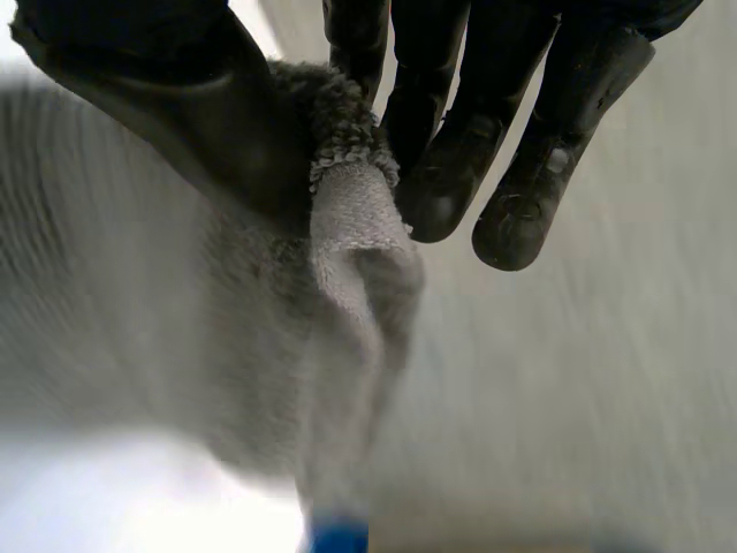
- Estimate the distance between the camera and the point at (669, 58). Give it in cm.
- approximately 49.8 centimeters
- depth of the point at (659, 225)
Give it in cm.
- approximately 56.2 centimeters
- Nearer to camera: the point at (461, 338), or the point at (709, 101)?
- the point at (709, 101)
